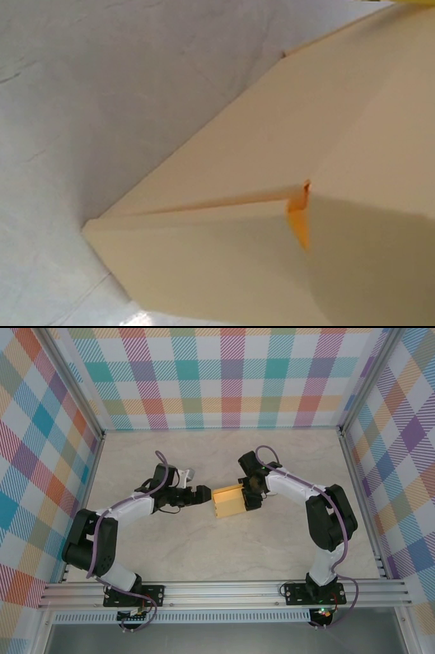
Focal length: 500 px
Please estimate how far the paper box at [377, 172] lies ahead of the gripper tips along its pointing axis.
2.9 centimeters
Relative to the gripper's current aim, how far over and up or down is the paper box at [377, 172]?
right 3.6 centimeters; up 1.6 centimeters
